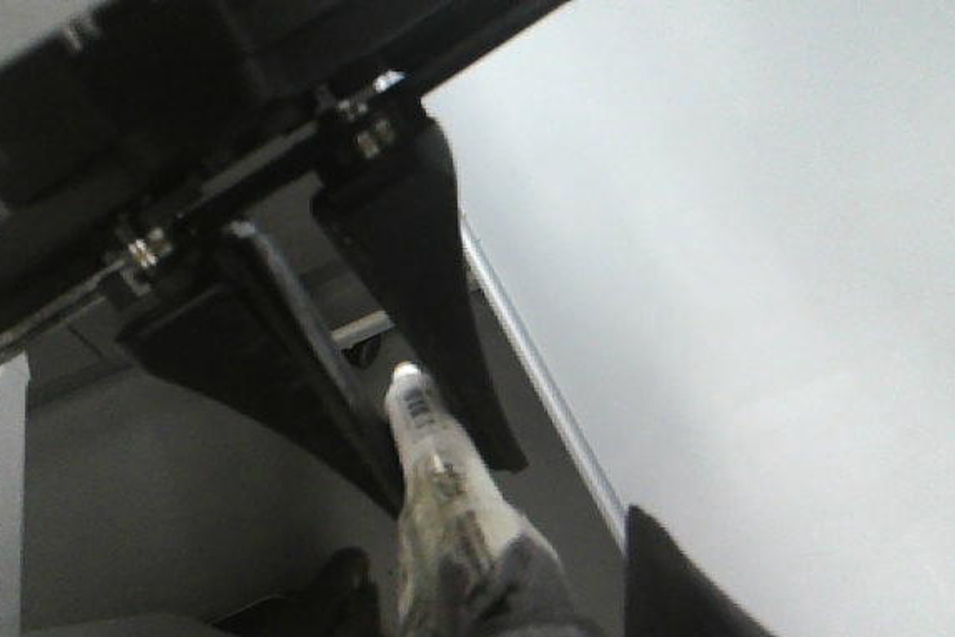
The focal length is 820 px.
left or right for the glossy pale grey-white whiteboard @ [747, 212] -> right
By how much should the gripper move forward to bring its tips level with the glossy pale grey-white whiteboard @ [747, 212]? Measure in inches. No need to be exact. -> 11 in
